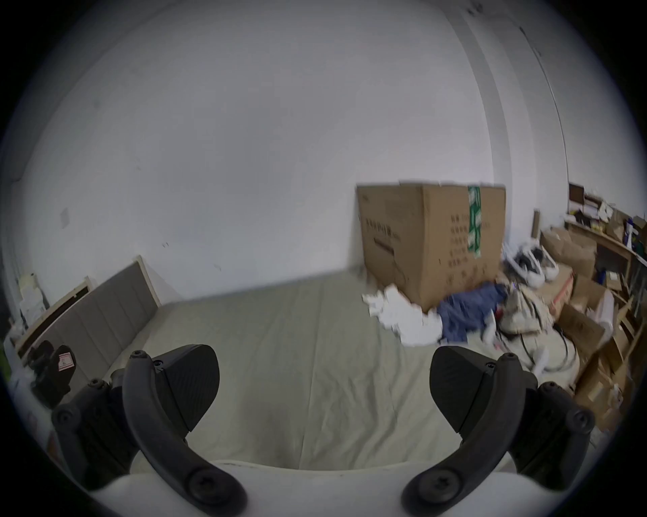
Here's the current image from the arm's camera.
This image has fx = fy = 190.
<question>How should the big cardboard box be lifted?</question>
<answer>With two hands, supporting the bottom</answer>
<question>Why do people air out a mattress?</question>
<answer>Airing it out lets moisture escape and helps keep it smelling fresh.</answer>
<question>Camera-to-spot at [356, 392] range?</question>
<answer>Approx. 44 centimetres.</answer>
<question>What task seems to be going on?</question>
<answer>The gripper seems to be about to pick up or tidy the clothes on the bed.</answer>
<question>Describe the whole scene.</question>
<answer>A bed with a pale green sheet and a grey headboard stands against a plain white wall. A large cardboard box sits on it near some crumpled white and blue fabric. To the right is a cluttered area with shoes, open boxes and other items, and two black gripper fingers show in the foreground.</answer>
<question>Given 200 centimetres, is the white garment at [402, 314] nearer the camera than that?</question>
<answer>Yep.</answer>
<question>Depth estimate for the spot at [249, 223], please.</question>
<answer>Approx. 104 centimetres.</answer>
